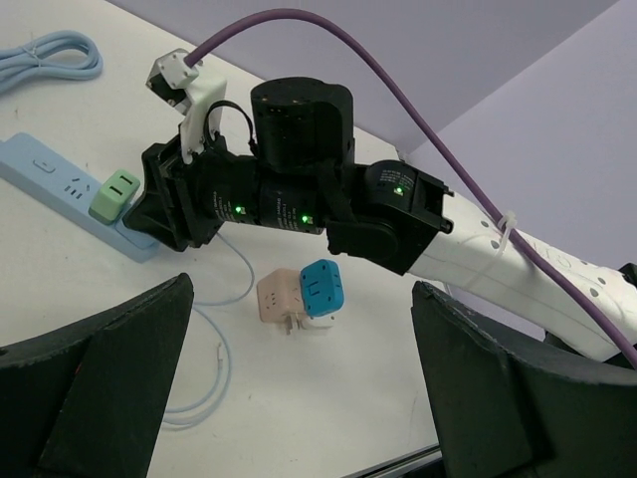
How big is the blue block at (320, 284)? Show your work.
True size ≈ 6.5 cm
Endpoints: (316, 262), (326, 313)
Size in pixels = √((326 - 316)² + (313 - 262)²) = 52 px
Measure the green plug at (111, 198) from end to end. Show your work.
True size ≈ 5.8 cm
Endpoints: (96, 219), (129, 174)
Size in pixels = √((129 - 96)² + (219 - 174)²) = 56 px
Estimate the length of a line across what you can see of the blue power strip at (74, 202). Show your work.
True size ≈ 4.9 cm
Endpoints: (66, 217), (91, 176)
Size in pixels = √((91 - 66)² + (217 - 176)²) = 48 px
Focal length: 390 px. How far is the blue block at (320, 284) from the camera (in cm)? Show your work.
Distance from the camera = focal length × true size / size in pixels = 390 × 6.5 / 52 = 48.8 cm
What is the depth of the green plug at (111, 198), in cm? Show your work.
Distance from the camera = focal length × true size / size in pixels = 390 × 5.8 / 56 = 40.4 cm
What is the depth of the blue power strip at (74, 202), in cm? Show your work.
Distance from the camera = focal length × true size / size in pixels = 390 × 4.9 / 48 = 39.8 cm
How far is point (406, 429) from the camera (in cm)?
60.5
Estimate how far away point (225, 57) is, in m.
0.711
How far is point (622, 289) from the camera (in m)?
0.311
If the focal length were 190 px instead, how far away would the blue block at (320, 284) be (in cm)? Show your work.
Distance from the camera = focal length × true size / size in pixels = 190 × 6.5 / 52 = 23.8 cm
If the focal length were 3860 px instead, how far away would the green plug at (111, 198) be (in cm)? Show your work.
Distance from the camera = focal length × true size / size in pixels = 3860 × 5.8 / 56 = 399.8 cm
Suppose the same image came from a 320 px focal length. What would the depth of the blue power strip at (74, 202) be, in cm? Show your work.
Distance from the camera = focal length × true size / size in pixels = 320 × 4.9 / 48 = 32.7 cm
